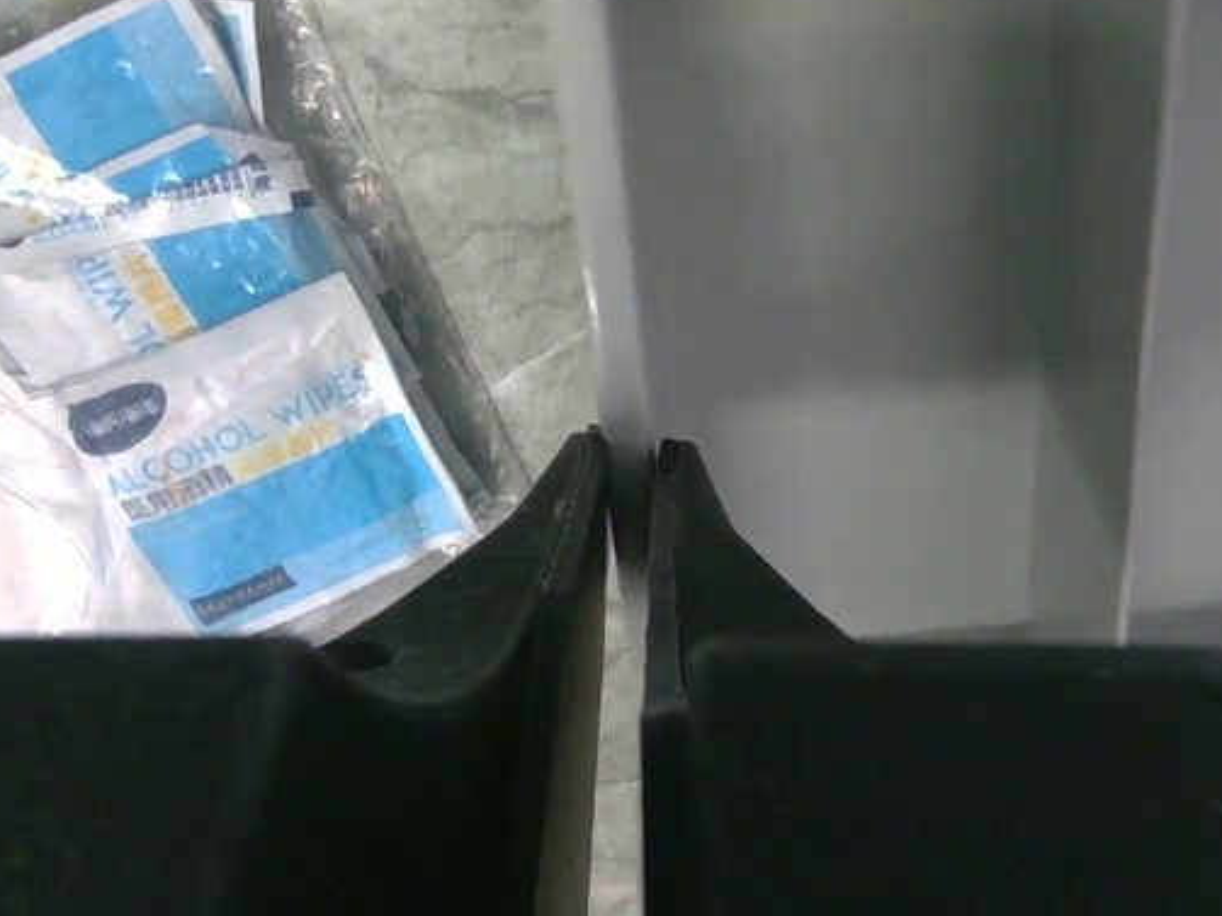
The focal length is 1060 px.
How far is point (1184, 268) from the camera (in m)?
0.170
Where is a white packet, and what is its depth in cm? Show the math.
Pixel: (273, 484)
Opposite edges: (121, 527), (409, 404)
Span in pixels = sqrt((409 - 121)^2 + (527 - 404)^2) = 313 px
Actual span: about 4.9 cm
Distance = focal length * actual span / span in pixels = 1060 * 4.9 / 313 = 16.6 cm
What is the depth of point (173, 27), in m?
0.146
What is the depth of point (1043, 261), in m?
0.169
